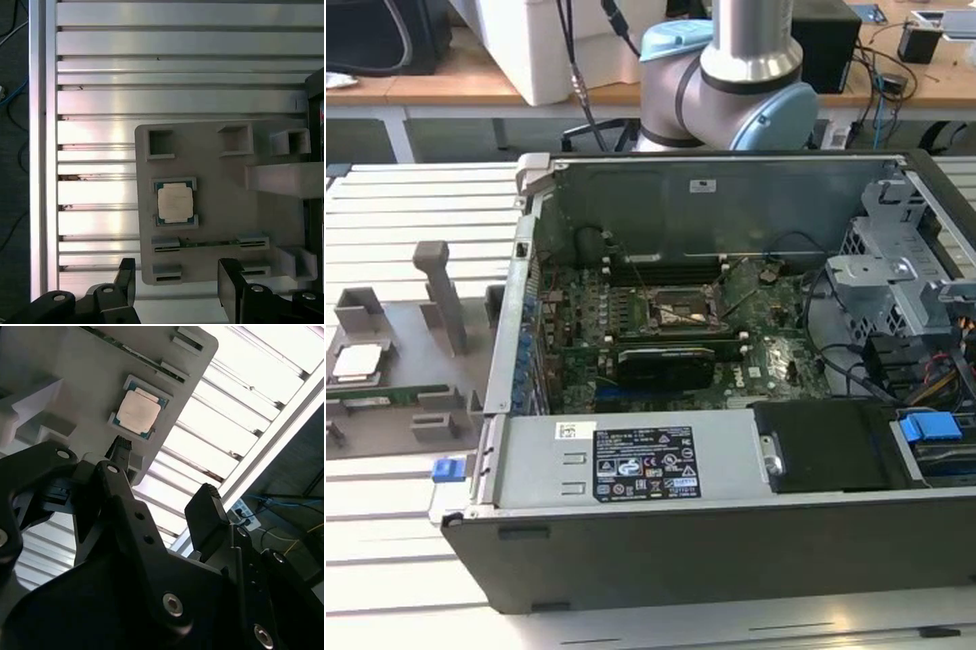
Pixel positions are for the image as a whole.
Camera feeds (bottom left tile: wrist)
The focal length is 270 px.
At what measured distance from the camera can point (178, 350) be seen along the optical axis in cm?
28.9

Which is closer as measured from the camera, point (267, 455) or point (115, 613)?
point (115, 613)

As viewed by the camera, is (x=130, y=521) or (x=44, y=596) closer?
(x=44, y=596)

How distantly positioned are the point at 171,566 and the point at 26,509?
0.171 ft

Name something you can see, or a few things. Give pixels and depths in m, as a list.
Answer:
- holder [79,367]: 0.295 m
- cpu [140,410]: 0.308 m

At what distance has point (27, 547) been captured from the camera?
0.44 meters

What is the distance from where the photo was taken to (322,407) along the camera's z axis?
1147 mm

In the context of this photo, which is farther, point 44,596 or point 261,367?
point 261,367

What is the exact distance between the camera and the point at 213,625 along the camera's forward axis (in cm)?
7.3

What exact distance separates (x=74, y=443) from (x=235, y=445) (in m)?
0.21

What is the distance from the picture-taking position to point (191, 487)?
0.39 meters

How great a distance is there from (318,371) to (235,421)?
0.10 metres

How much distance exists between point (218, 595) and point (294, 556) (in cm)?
168.3

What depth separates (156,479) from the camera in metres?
0.38

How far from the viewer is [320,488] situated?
4.304ft

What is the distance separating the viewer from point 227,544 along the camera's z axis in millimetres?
112

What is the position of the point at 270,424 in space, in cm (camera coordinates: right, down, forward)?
(13.6, -8.0, 34.2)

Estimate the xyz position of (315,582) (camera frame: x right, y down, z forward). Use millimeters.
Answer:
(916, 567, 1643)
